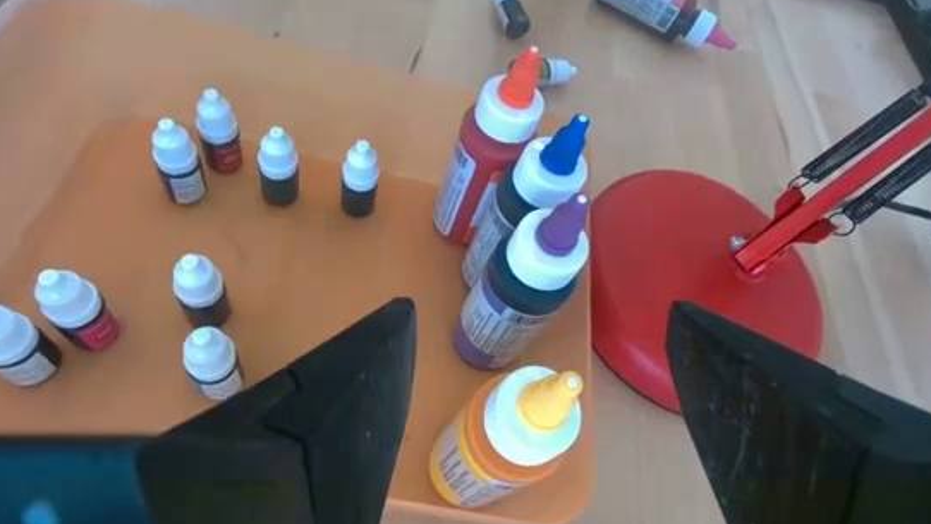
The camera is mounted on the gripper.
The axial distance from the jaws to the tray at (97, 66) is 19 centimeters.
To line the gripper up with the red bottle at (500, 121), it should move 0 centimeters to the left and 2 centimeters up.
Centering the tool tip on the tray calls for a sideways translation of 21 centimeters to the left.
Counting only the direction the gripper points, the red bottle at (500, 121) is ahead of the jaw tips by 14 centimeters.
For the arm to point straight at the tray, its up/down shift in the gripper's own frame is 4 centimeters up.
